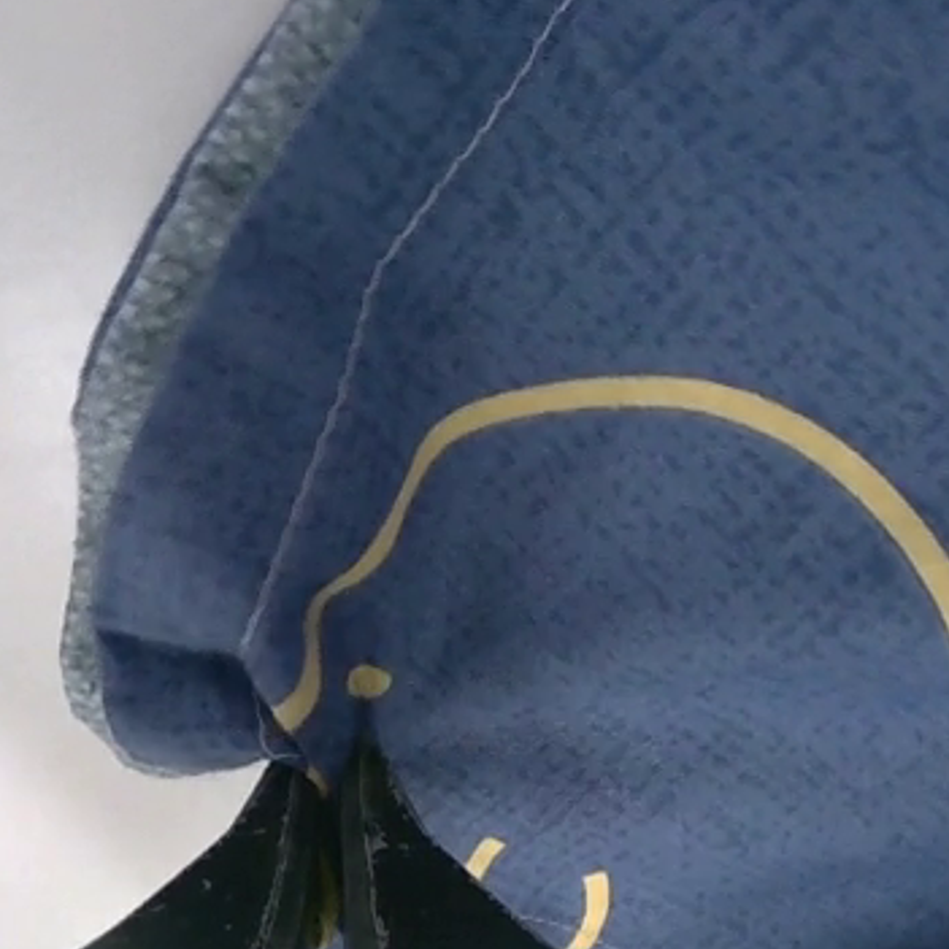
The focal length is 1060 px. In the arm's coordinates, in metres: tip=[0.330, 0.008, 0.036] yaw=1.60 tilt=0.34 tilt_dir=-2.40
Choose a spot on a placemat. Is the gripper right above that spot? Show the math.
Placemat: at (688, 552)
Spot straight below the gripper: (362, 674)
Gap right in the picture ≈ 0.044 m
Gap up in the picture ≈ 0.031 m
Picture right, in the arm's axes = (cos(yaw), sin(yaw)) = (cos(1.60), sin(1.60)) = (-0.029, 1.000)
Picture up, in the arm's axes = (-sin(yaw), cos(yaw)) = (-1.000, -0.029)
Move = gap right × picture right + gap up × picture up = 0.044 × (-0.029, 1.000) + 0.031 × (-1.000, -0.029) = (-0.032, 0.043) m
Target = tip + move = (0.330, 0.008) + (-0.032, 0.043) = (0.298, 0.051) m
Length of the move = √((-0.032)² + 0.043²) = 0.054 m
Lined up (within 0.02 m)? 0.054 ≥ 0.02, so no
